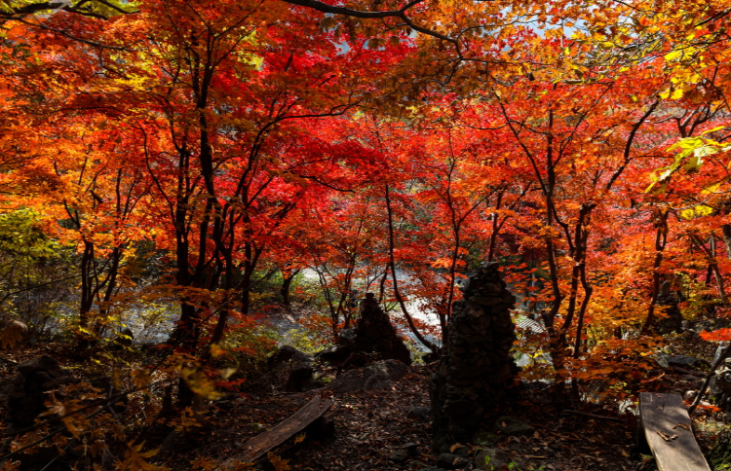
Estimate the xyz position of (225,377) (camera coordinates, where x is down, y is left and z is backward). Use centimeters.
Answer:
(50, 49, -134)

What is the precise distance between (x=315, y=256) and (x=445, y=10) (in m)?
7.11

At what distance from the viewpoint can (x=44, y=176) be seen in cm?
652

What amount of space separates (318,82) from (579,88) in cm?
324

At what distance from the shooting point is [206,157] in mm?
4996

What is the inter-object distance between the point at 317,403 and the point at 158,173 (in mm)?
4411

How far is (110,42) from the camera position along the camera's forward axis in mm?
4613

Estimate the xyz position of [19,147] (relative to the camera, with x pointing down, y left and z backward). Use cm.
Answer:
(-152, 596, -658)

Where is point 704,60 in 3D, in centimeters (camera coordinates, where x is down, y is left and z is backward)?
(-141, -274, -309)

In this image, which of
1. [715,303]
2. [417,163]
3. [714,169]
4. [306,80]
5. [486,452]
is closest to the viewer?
[486,452]

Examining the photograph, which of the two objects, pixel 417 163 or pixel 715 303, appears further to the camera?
pixel 715 303

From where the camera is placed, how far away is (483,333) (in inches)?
201

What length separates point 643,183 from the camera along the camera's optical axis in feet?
15.8

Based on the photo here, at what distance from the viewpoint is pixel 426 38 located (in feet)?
14.0

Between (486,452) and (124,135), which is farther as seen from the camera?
(124,135)

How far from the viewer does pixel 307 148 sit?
6074mm

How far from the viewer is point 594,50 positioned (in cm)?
404

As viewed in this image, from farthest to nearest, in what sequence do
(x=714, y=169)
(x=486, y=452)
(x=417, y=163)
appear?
(x=417, y=163)
(x=714, y=169)
(x=486, y=452)

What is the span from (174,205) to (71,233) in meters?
3.98

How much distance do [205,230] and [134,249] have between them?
5.38 metres

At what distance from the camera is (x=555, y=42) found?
16.1 ft

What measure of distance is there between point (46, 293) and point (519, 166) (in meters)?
13.2

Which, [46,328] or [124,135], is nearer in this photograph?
[124,135]
